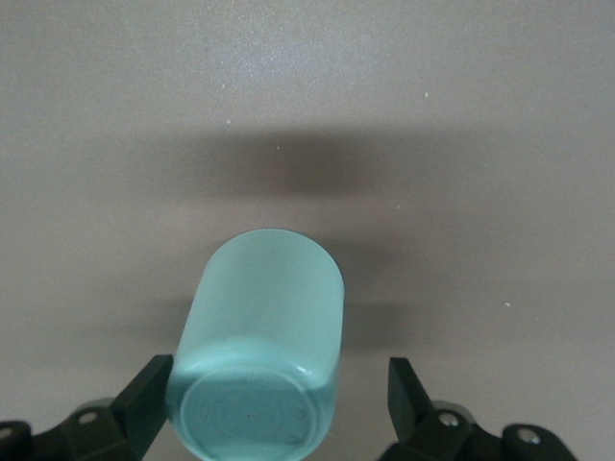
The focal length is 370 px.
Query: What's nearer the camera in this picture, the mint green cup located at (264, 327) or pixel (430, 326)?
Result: mint green cup located at (264, 327)
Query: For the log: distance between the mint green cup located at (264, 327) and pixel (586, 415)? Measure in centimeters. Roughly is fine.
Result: 22
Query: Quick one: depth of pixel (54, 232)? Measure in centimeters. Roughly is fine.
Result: 18
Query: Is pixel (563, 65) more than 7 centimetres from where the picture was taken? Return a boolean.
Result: true
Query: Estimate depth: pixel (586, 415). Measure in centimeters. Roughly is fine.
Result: 22
